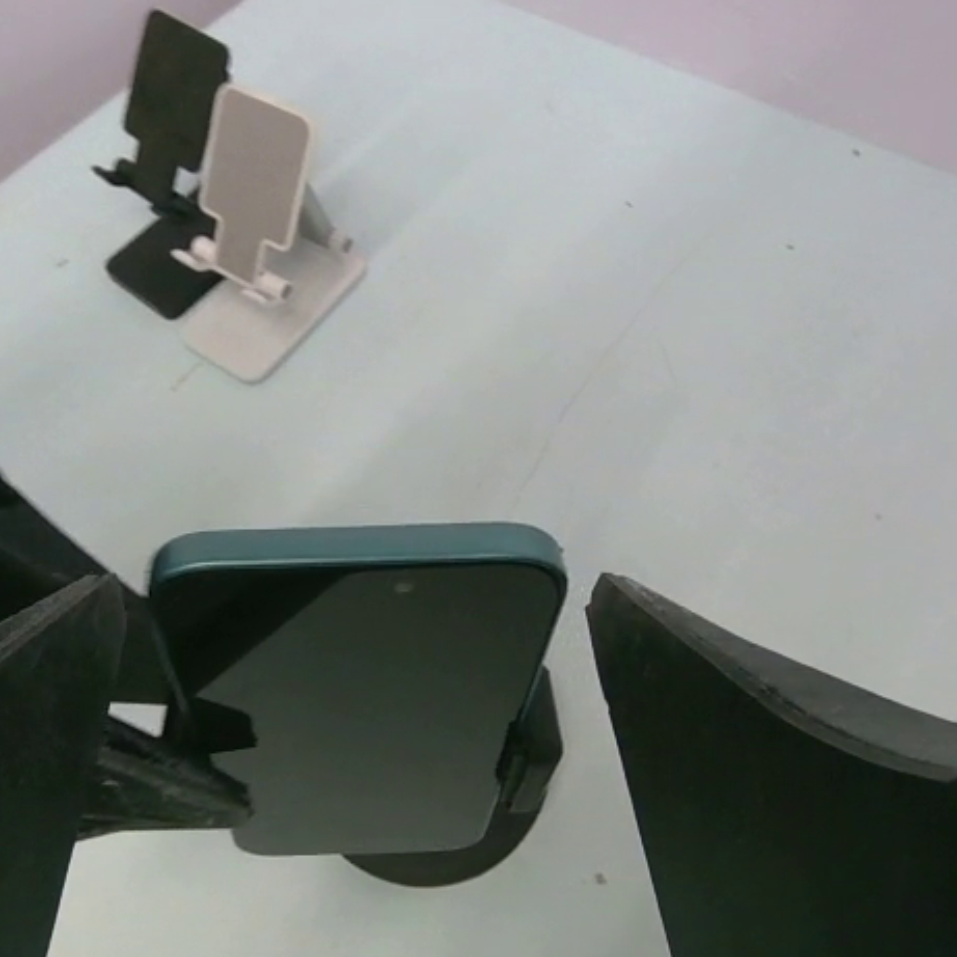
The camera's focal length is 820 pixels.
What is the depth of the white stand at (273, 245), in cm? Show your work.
True size ≈ 14.5 cm
Edges: (239, 379), (307, 120)
Size in the image = sqrt((307 - 239)^2 + (379 - 120)^2) = 268 px
Distance = focal length * true size / size in the image = 820 * 14.5 / 268 = 44.4 cm
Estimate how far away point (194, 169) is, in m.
0.45
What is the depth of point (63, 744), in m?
0.12
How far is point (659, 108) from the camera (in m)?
0.53
